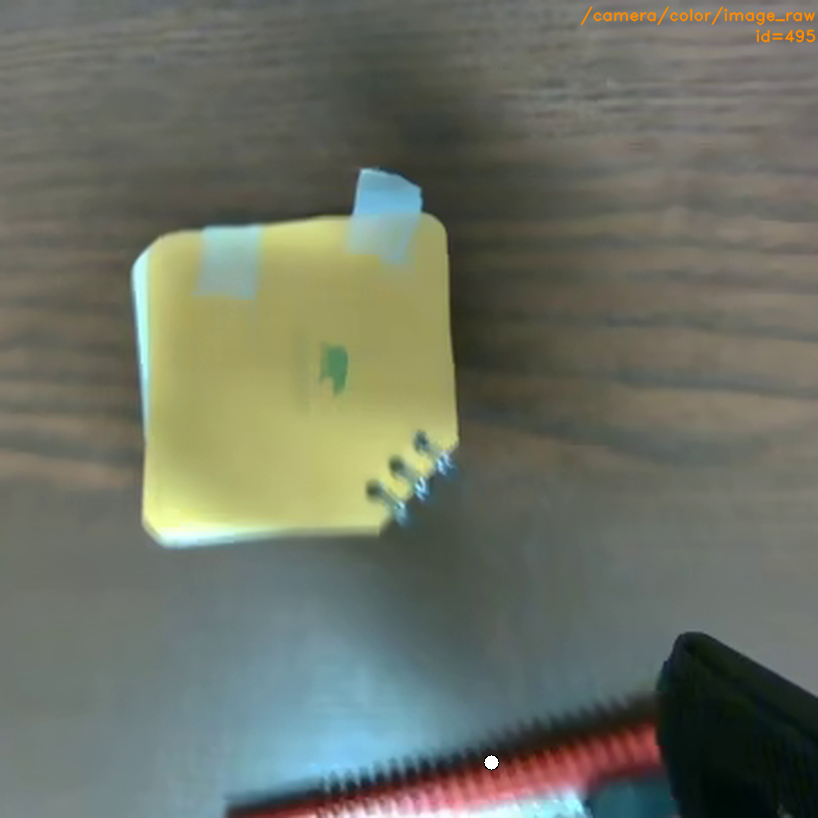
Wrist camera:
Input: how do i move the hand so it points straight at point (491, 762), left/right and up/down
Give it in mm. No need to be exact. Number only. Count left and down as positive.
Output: -46, +91
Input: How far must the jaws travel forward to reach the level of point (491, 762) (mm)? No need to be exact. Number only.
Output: 59
